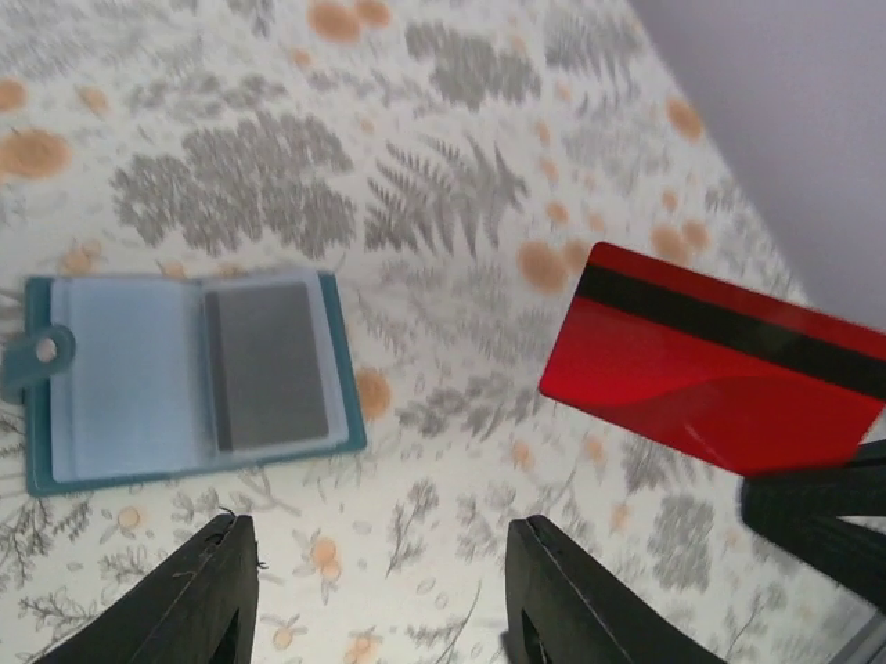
Please find the distance between the red credit card and the gripper's fingertips.
A) 13 centimeters B) 124 centimeters C) 27 centimeters D) 58 centimeters
Answer:
A
is the teal card holder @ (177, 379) left of the jaws
A) Yes B) No
Answer:
A
The teal card holder — how far ahead of the fingertips along the approach axis?
A) 38 centimeters B) 79 centimeters C) 18 centimeters
Answer:
C
